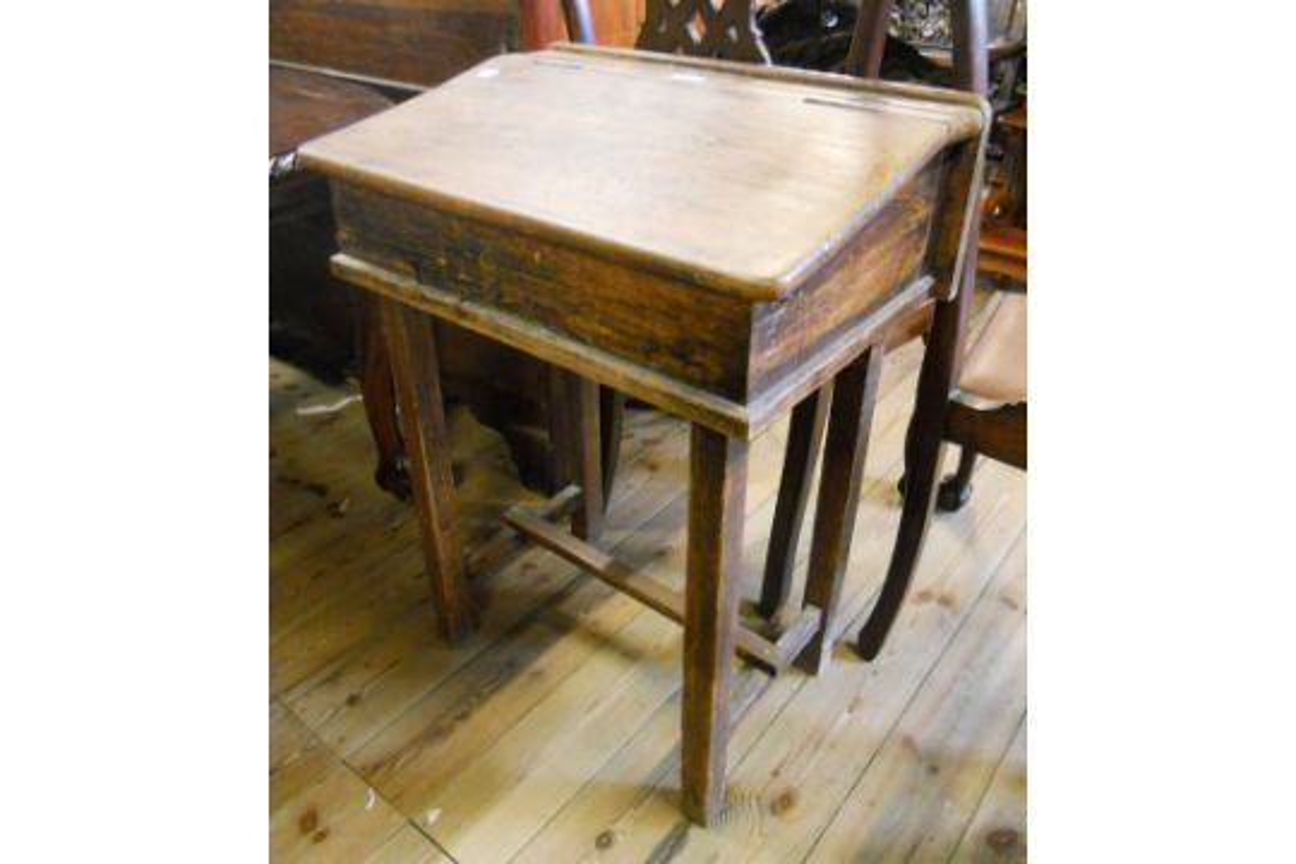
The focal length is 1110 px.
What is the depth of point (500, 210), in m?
1.13
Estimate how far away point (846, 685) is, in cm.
177.1
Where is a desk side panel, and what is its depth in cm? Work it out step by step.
Location: (555, 289)
Endpoints: (334, 207), (747, 356)
Size in the image = sqrt((747 - 334)^2 + (356 - 207)^2) = 439 px
Actual size ≈ 46.0 cm
Depth = focal length * actual size / size in the image = 1110 * 46.0 / 439 = 116.3 cm
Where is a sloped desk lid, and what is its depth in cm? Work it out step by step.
Location: (656, 157)
Endpoints: (306, 147), (978, 133)
Size in the image = sqrt((978 - 306)^2 + (147 - 133)^2) = 672 px
Actual size ≈ 72.9 cm
Depth = focal length * actual size / size in the image = 1110 * 72.9 / 672 = 120.4 cm
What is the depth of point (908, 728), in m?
1.70
